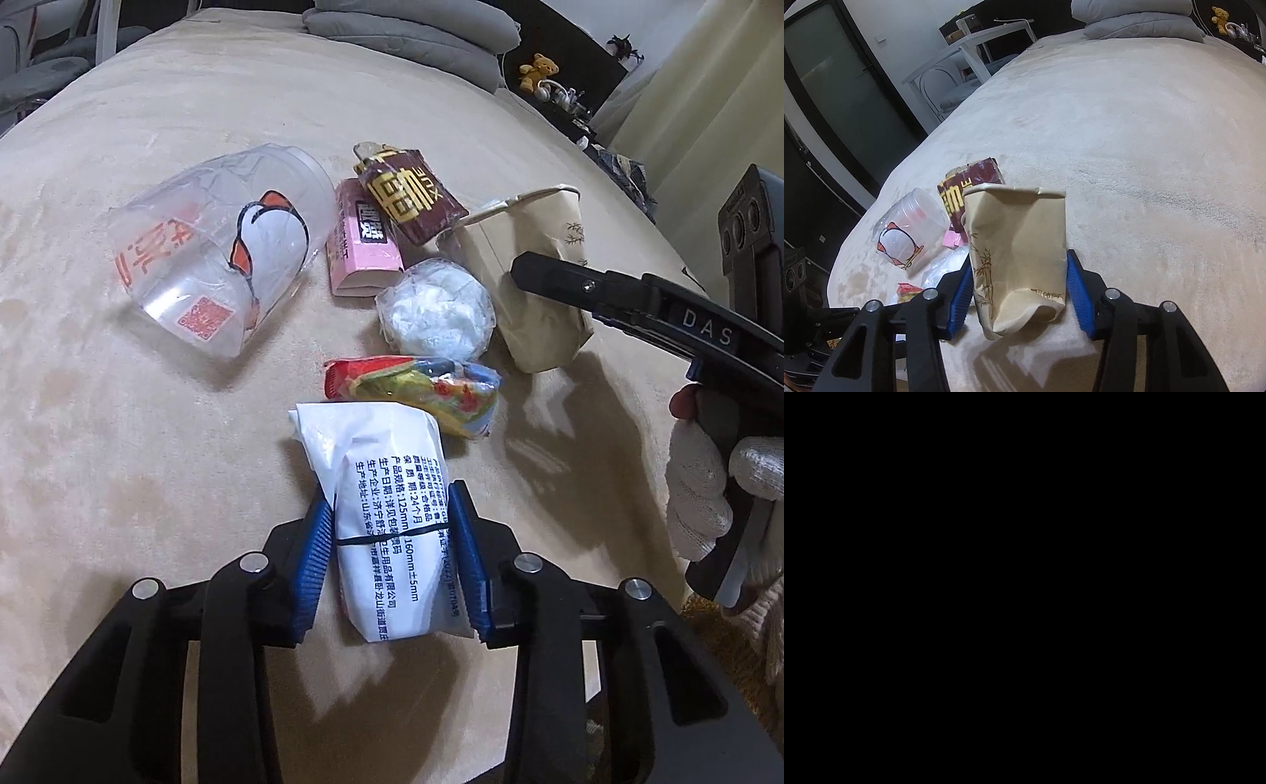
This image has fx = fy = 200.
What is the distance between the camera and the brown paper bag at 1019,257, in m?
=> The camera is 0.103 m from the brown paper bag at 1019,257.
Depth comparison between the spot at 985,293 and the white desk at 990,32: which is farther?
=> The white desk at 990,32 is the more distant one.
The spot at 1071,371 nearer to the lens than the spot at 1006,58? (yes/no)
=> yes
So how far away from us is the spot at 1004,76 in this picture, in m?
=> I'd say 0.647 m.
